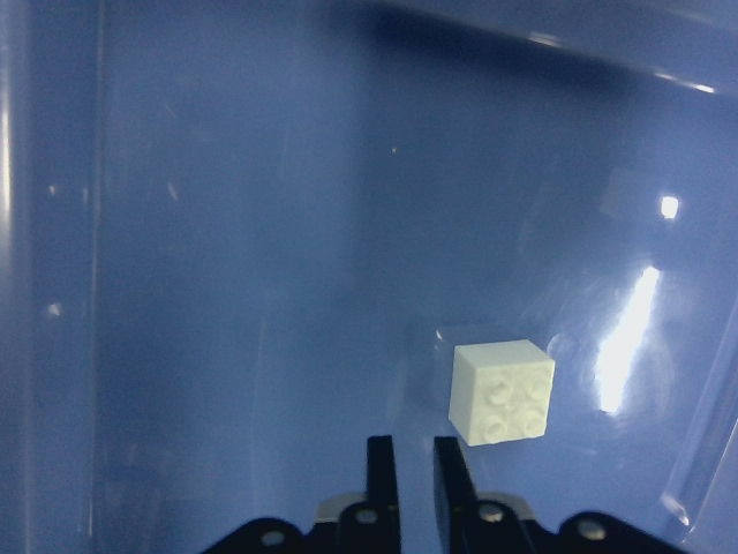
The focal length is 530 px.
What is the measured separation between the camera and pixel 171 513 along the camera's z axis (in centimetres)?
19.1

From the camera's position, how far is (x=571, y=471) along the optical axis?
0.789 feet

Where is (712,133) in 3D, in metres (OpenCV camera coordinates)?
(0.130, -0.055, 0.204)

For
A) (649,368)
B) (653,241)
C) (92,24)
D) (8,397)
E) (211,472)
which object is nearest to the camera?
(92,24)

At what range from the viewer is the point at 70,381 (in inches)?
6.54

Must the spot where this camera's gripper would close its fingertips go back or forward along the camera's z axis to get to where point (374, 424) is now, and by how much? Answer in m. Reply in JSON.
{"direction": "forward", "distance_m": 0.043}

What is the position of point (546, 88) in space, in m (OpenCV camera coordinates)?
(0.058, -0.063, 0.180)

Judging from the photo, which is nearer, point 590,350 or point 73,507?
point 73,507

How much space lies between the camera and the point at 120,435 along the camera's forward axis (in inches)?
6.96

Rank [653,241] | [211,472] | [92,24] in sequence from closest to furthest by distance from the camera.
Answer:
[92,24] < [211,472] < [653,241]

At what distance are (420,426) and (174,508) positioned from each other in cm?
9.5

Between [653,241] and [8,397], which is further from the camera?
[653,241]

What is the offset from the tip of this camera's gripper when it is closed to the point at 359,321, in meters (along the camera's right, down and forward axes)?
(-0.017, -0.042, 0.027)

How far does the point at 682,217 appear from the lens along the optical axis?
0.698 feet

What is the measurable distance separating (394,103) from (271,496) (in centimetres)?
14.8

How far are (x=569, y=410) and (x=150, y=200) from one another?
184 mm

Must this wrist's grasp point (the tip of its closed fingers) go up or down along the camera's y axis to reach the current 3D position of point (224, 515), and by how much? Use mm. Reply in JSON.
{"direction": "down", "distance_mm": 30}

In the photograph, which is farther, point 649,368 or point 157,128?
point 649,368

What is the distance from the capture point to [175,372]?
0.575 feet

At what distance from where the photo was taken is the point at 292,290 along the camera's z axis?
178 millimetres

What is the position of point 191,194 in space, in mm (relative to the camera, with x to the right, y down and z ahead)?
(-55, -24, 160)

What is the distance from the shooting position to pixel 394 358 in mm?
197

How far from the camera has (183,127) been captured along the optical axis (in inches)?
6.05

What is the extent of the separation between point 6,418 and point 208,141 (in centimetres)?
10.5

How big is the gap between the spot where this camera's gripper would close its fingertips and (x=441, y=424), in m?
0.053

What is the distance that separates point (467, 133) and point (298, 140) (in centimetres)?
5.6

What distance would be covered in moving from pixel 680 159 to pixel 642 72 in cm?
3.9
